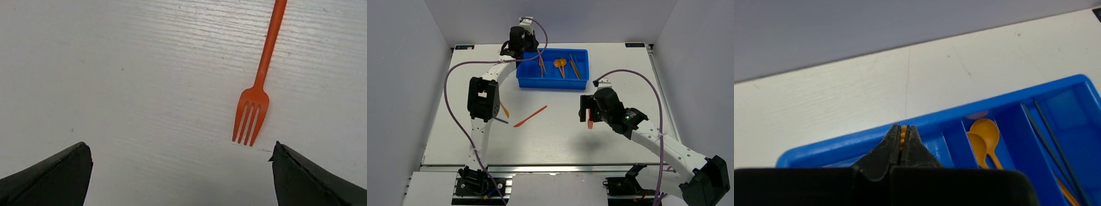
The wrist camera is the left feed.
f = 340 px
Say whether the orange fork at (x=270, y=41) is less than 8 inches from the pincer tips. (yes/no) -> Yes
